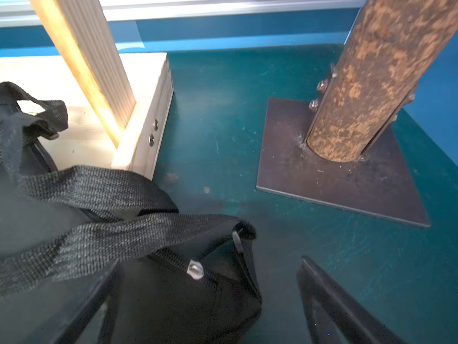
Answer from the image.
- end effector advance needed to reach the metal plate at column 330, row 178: 0.112 m.
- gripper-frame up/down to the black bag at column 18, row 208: 0.012 m up.
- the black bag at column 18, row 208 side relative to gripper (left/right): Left.
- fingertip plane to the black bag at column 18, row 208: 0.031 m.
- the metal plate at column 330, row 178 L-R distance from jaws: 0.126 m to the right.
